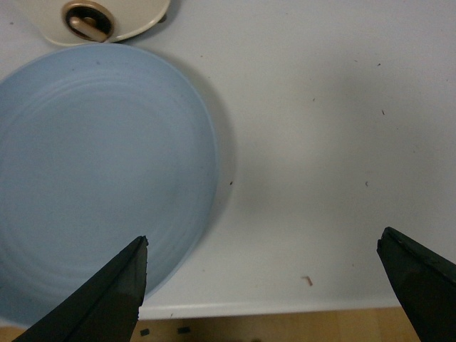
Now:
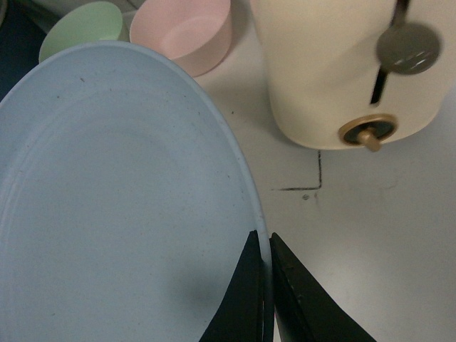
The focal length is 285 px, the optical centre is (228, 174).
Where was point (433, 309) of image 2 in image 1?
[142, 164]
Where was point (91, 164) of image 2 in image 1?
out of view
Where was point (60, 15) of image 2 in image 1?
out of view
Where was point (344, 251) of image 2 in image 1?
[86, 132]
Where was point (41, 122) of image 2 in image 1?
out of view
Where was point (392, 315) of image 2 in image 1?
[114, 173]
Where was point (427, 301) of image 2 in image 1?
[138, 158]
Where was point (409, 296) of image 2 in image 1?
[127, 158]
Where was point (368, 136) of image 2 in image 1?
[79, 22]
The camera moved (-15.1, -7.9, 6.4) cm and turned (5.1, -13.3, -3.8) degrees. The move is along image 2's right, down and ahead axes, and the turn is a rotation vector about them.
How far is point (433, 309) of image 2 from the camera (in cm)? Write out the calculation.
Match in image 1: (142, 164)
Lens distortion: small
With the camera's turn undone = (142, 164) rotated by (-5.1, 13.3, 3.8) degrees = (211, 186)
Disparity in x = 211 - 433 = -222 px
Pixels from centre = 211 - 228 = -17 px
Depth = (focal length * move right - pixels from centre * move ahead) / disparity = (285 * (-15.1) - (-17) * 6.4) / (-222) = (-4303.5 - (-108.8)) / (-222) = -4194.7 / (-222) = 18.9 cm
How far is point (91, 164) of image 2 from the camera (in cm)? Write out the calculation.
Match in image 1: out of view, so can't triangulate
Depth by eye: about 15.9 cm
